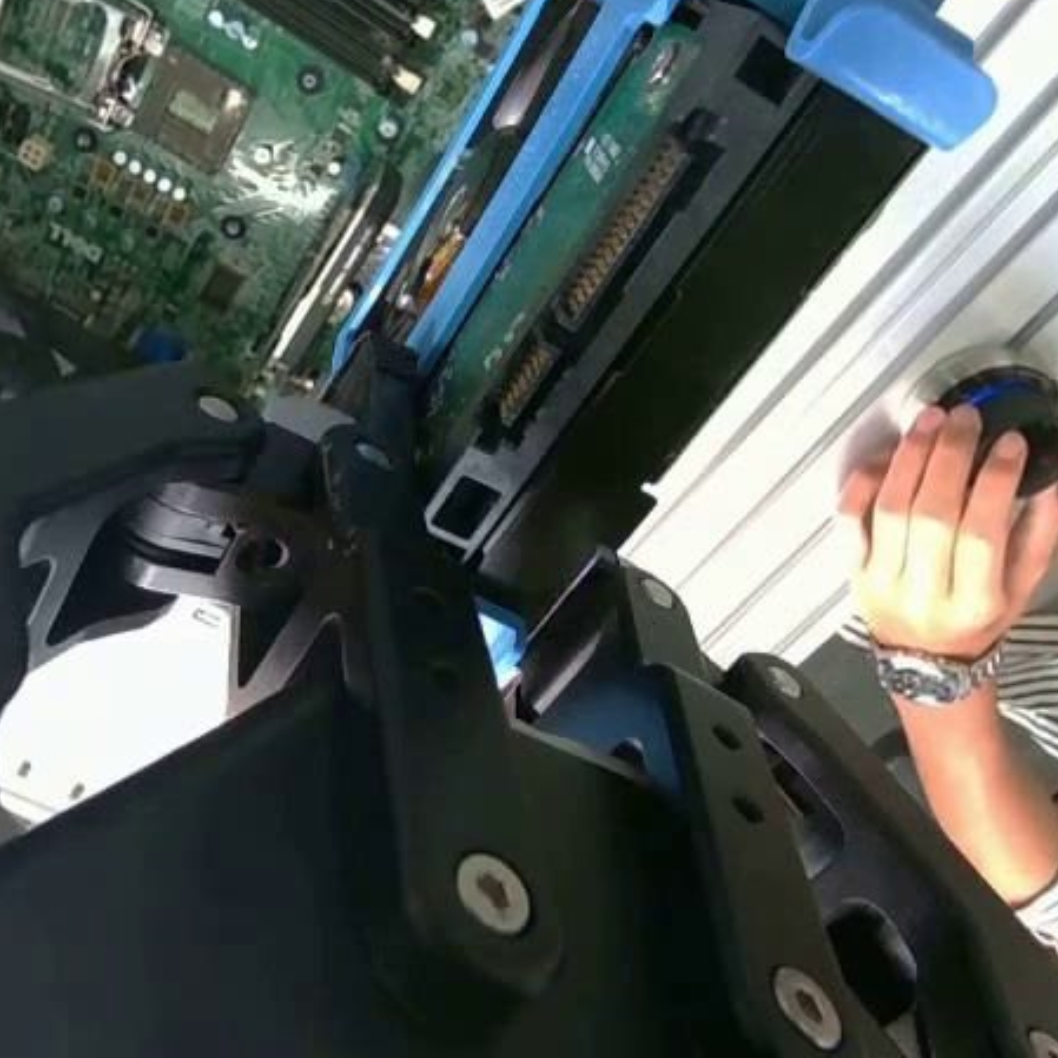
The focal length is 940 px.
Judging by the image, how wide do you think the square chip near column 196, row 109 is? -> 4.0 centimeters
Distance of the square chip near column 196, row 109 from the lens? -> Roughly 40.6 centimeters.
